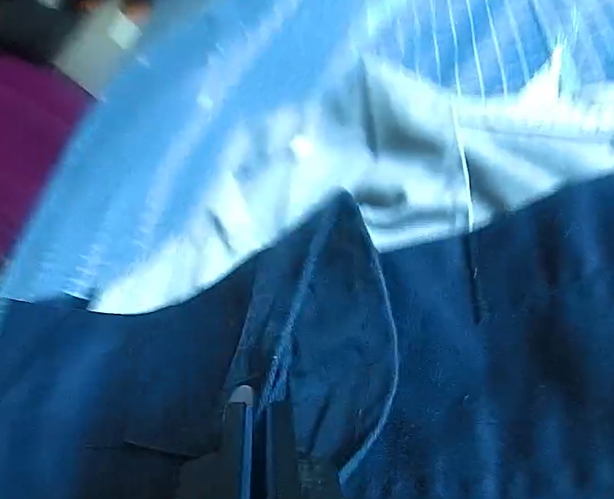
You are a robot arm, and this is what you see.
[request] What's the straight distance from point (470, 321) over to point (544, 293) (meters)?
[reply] 0.026
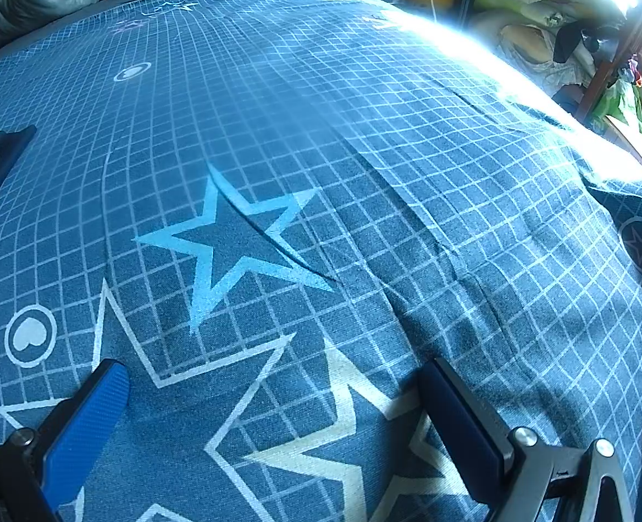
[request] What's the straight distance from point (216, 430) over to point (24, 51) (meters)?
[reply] 0.739
